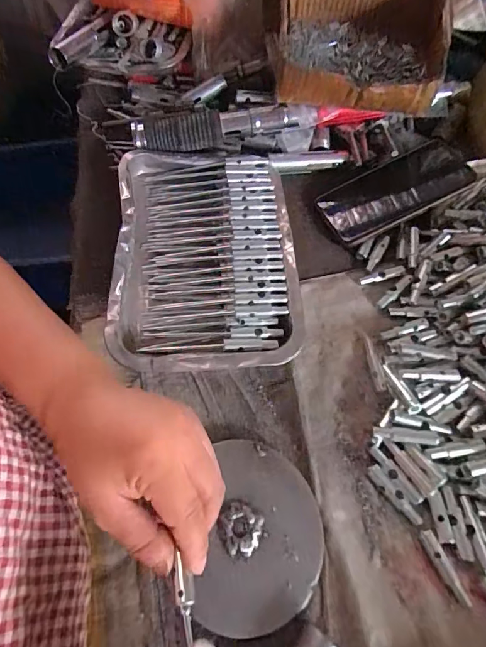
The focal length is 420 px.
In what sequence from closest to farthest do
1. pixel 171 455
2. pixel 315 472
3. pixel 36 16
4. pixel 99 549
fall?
pixel 171 455, pixel 99 549, pixel 315 472, pixel 36 16

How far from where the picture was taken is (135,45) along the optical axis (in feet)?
1.564

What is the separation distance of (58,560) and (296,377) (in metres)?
0.232

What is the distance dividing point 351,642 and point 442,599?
79 mm

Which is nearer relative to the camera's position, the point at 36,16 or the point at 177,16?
the point at 177,16

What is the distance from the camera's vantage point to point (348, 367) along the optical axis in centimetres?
42.9

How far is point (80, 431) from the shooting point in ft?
0.860

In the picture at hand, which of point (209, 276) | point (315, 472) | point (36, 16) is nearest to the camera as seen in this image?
point (315, 472)

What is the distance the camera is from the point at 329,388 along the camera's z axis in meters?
0.419

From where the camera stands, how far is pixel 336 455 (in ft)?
1.302

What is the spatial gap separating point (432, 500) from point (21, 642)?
12.08 inches

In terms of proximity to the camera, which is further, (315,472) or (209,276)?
(209,276)

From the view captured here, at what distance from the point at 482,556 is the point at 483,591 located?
2.4cm

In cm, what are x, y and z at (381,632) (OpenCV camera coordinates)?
(9.7, 21.8, 35.1)

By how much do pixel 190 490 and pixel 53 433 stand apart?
0.308ft

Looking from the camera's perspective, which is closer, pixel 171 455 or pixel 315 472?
pixel 171 455

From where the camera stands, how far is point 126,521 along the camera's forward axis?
0.825 feet

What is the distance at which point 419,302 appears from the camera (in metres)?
0.453

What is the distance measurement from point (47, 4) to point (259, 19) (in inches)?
26.11

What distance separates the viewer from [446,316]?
43.5 centimetres

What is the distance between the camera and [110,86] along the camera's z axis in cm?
53.5

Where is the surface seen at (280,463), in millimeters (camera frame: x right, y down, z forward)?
(29, 115, 381)

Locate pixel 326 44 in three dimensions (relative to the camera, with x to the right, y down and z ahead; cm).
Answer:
(10.3, -34.6, 49.1)
